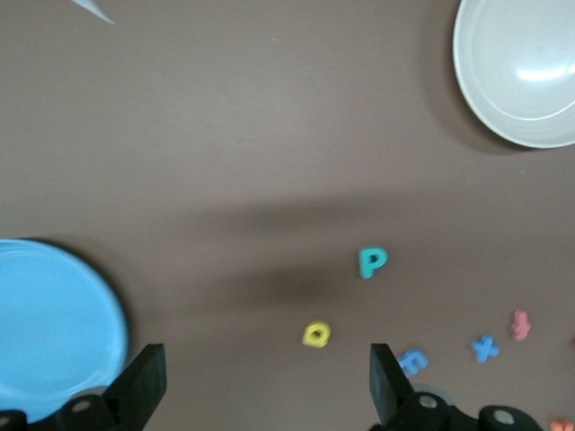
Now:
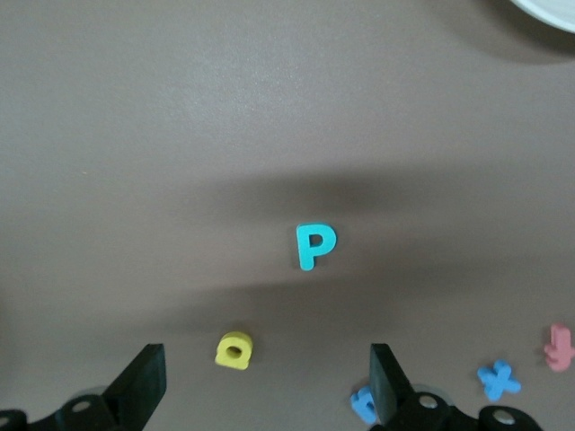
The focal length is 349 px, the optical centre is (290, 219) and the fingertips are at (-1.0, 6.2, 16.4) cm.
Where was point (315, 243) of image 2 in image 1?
[373, 260]
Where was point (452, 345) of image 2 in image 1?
[455, 325]
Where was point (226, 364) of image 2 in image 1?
[310, 344]
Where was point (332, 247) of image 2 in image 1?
[385, 262]
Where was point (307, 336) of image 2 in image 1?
[367, 321]
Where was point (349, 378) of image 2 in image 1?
[398, 346]
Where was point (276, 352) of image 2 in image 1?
[345, 333]
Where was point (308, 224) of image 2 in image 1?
[369, 248]
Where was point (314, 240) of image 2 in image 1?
[373, 258]
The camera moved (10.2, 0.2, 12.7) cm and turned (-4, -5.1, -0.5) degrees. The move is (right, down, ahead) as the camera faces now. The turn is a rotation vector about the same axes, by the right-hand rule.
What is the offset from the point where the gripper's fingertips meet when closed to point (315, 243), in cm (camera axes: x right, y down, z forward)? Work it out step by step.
In image 1: (373, 260)
Lens distortion: small
Corrected for the turn = (373, 260) rotated by (4, 5.1, 0.5) degrees = (406, 237)
Disparity in x = 406 - 315 = 91 px
Pixels from centre = 406 - 290 = 116 px
Depth = (focal length * move right - pixels from centre * move ahead) / disparity = (349 * 10.2 - 116 * 12.7) / 91 = (3559.8 - 1473.2) / 91 = 2086.6 / 91 = 22.9 cm
Right of the camera = (x - centre x) * depth / focal length = (315 - 290) * 22.9 / 349 = 1.6 cm
Down from the camera = (y - centre y) * depth / focal length = (243 - 219) * 22.9 / 349 = 1.6 cm
Offset = (right, down, depth) - fingertips = (1.6, 1.6, 22.9) - (-1.0, 6.2, 16.4) = (2.6, -4.6, 6.5) cm
Between the fingers? no
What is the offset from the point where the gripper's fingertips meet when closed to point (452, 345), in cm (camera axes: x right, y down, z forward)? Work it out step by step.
In image 1: (455, 325)
Lens distortion: small
Corrected for the turn = (455, 325) rotated by (4, 5.1, 0.5) degrees = (490, 305)
Disparity in y = 305 - 345 = -40 px
Pixels from centre = 305 - 219 = 86 px
Depth = (focal length * move down - pixels from centre * move ahead) / disparity = (349 * 0.2 - 86 * 12.7) / (-40) = (69.8 - 1092.2) / (-40) = -1022.4 / (-40) = 25.6 cm
Right of the camera ~ 12.0 cm
Down from the camera ~ 9.3 cm
Offset = (right, down, depth) - fingertips = (12.0, 9.3, 25.6) - (-1.0, 6.2, 16.4) = (13.0, 3.1, 9.2) cm
Between the fingers? no
